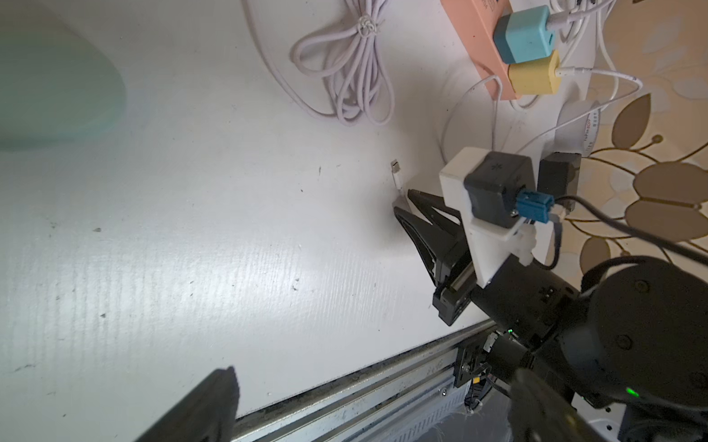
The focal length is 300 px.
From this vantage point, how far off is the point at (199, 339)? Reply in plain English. From where the picture was taken, the point at (199, 339) is about 20.6 cm away.
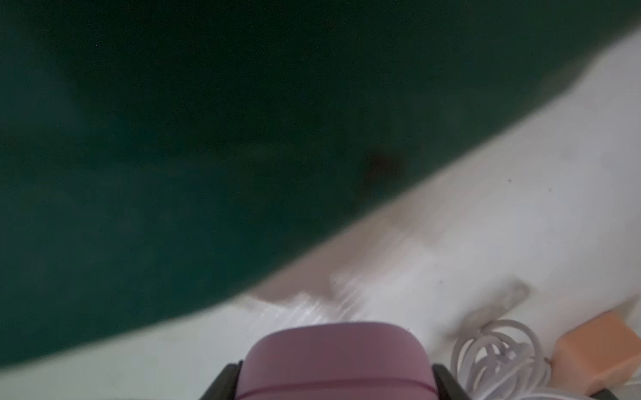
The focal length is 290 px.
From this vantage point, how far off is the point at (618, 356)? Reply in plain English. From where the picture was taken, the point at (618, 356) is about 19.2 cm away.
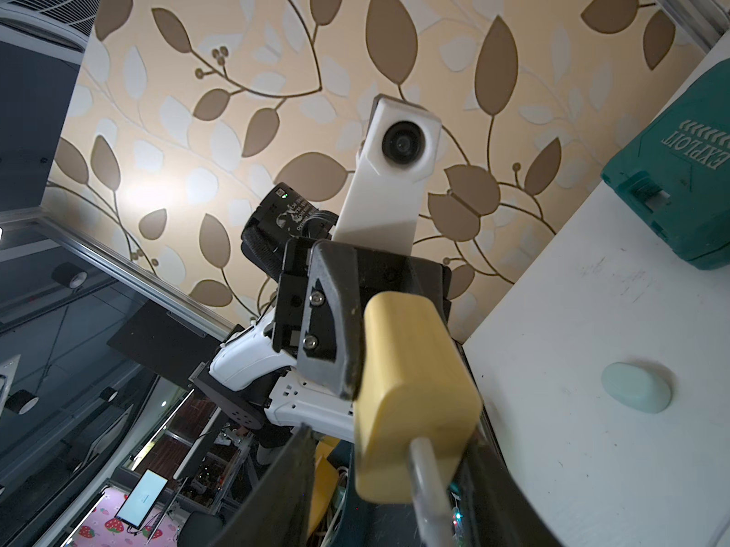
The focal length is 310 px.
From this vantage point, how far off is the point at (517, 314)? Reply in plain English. From where the picture was taken, the point at (517, 314) is about 56.6 cm away.
